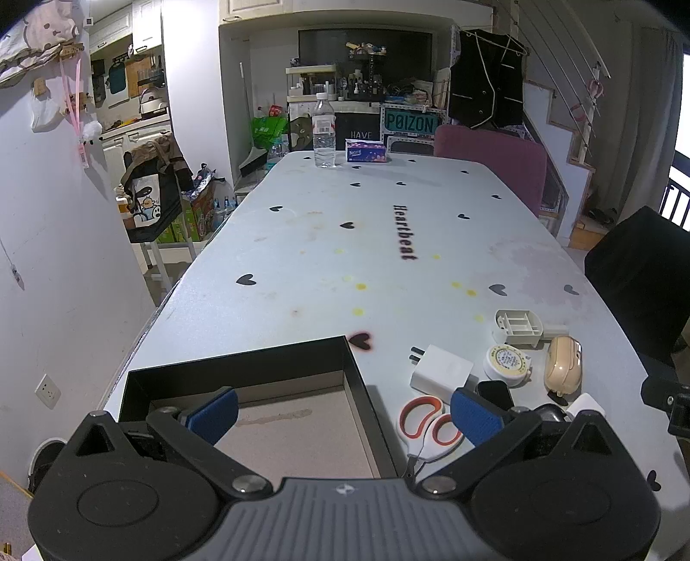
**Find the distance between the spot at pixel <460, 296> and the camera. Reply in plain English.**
Roughly 0.41 m from the viewpoint.

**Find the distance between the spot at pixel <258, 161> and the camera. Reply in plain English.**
Roughly 2.01 m from the viewpoint.

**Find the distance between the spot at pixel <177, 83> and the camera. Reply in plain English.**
Roughly 1.49 m from the viewpoint.

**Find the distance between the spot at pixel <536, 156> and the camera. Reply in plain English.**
Roughly 1.48 m from the viewpoint.

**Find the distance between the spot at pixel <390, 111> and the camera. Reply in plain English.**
Roughly 1.65 m from the viewpoint.

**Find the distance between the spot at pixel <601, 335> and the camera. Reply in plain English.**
Roughly 0.35 m from the viewpoint.

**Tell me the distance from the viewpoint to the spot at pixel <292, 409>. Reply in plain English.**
Depth: 0.28 m.

